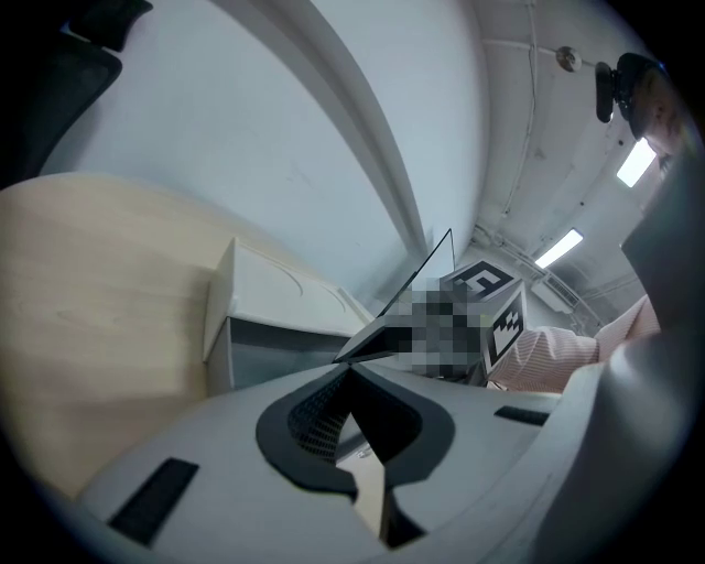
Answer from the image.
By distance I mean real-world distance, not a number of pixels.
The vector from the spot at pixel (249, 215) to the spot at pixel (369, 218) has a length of 789 millimetres.
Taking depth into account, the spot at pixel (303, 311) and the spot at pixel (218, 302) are 98 millimetres apart.
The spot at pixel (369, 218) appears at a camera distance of 1153 millimetres.
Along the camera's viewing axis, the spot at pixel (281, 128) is 497 millimetres out.
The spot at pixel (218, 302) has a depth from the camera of 141 millimetres.
